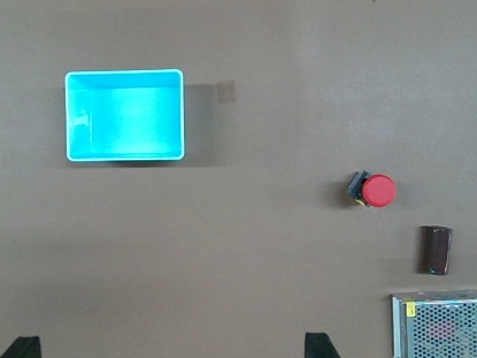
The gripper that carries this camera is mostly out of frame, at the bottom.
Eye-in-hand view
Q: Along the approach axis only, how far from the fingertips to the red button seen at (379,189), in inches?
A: Roughly 14.6in
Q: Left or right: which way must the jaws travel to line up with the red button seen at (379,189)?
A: Right
